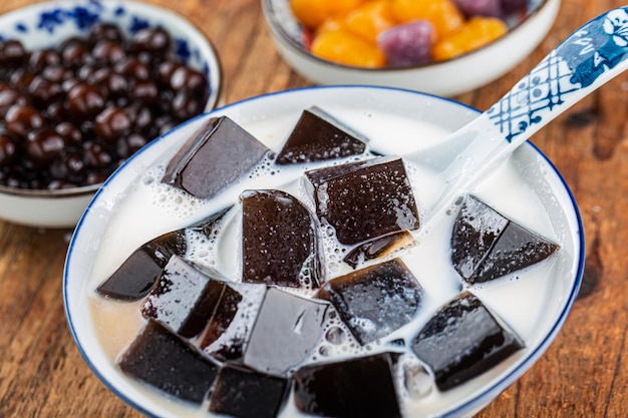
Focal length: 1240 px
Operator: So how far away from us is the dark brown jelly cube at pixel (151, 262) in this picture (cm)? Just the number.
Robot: 31.4
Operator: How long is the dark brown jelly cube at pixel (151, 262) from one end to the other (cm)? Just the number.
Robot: 3.8
